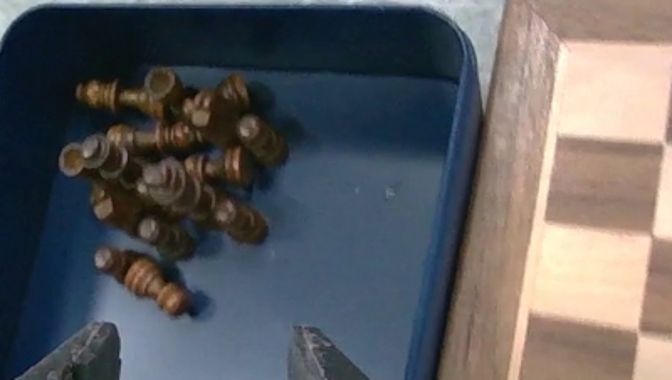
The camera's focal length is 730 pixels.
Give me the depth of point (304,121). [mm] 300 millimeters.
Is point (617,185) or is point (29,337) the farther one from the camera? Point (29,337).
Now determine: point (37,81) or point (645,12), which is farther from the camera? Point (37,81).
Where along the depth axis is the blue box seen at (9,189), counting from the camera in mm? 291 millimeters.
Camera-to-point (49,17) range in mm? 283 millimeters.
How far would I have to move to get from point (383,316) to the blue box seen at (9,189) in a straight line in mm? 163 millimeters.
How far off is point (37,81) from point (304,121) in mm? 115 millimeters.
